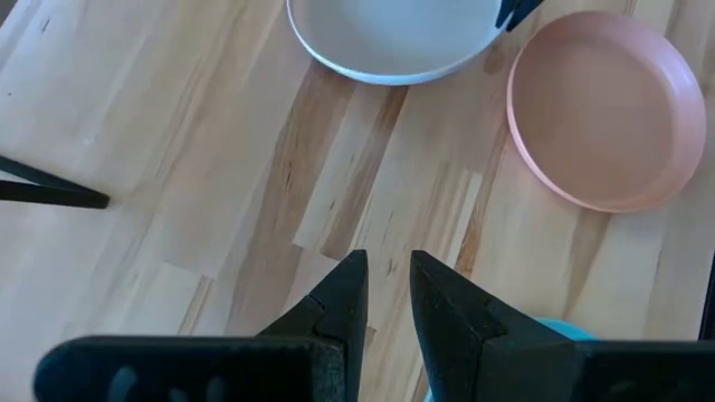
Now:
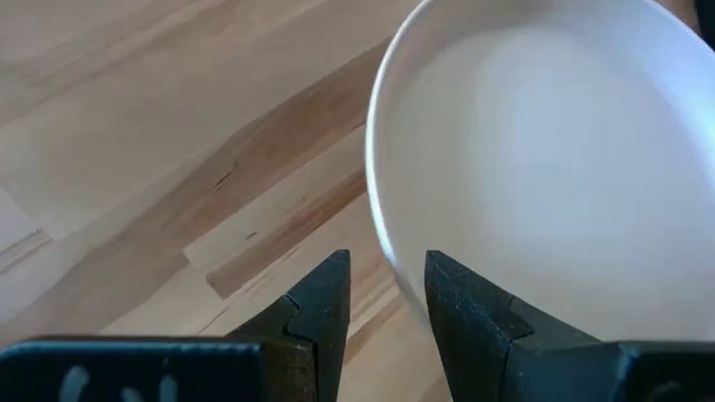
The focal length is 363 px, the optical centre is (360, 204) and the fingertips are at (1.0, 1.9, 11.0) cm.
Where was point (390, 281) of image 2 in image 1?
[467, 175]
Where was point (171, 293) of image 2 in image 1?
[304, 275]
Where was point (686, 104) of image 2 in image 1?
out of view
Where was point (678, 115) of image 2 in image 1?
out of view
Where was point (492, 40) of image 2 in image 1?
out of view
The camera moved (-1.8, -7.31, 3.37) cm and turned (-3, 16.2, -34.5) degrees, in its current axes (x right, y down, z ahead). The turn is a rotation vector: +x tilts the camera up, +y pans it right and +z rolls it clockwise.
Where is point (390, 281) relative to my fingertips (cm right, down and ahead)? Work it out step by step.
In image 1: (467, 175)
Lens distortion: small
With the camera's turn undone = (467, 175) rotated by (3, -16.2, 34.5) degrees = (370, 192)
Disparity in y = 192 - 281 = -89 px
Pixels from centre = 192 - 204 = -12 px
Depth = (focal length · move down - pixels from centre · move ahead) / disparity = (363 · (-7.31) - (-12) · 3.37) / (-89) = (-2653.53 - (-40.44)) / (-89) = -2613.09 / (-89) = 29.4 cm
Right of the camera = (x - centre x) · depth / focal length = (390 - 360) · 29.4 / 363 = 2.4 cm
Down from the camera = (y - centre y) · depth / focal length = (281 - 204) · 29.4 / 363 = 6.2 cm
From the fingertips = (right, down, depth) - fingertips = (2.4, 6.2, 29.4) - (1.0, 1.9, 11.0) = (1.4, 4.3, 18.4) cm
If I closed now, would that point be between the fingertips? no
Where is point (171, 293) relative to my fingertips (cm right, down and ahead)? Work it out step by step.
In image 1: (304, 275)
Lens distortion: small
With the camera's turn undone = (304, 275) rotated by (3, -16.2, 34.5) degrees = (169, 182)
Disparity in y = 182 - 293 = -111 px
Pixels from centre = 182 - 204 = -22 px
Depth = (focal length · move down - pixels from centre · move ahead) / disparity = (363 · (-7.31) - (-22) · 3.37) / (-111) = (-2653.53 - (-74.14)) / (-111) = -2579.39 / (-111) = 23.2 cm
Right of the camera = (x - centre x) · depth / focal length = (171 - 360) · 23.2 / 363 = -12.1 cm
Down from the camera = (y - centre y) · depth / focal length = (293 - 204) · 23.2 / 363 = 5.7 cm
From the fingertips = (right, down, depth) - fingertips = (-12.1, 5.7, 23.2) - (1.0, 1.9, 11.0) = (-13.1, 3.8, 12.2) cm
If I closed now, would that point be between the fingertips? no
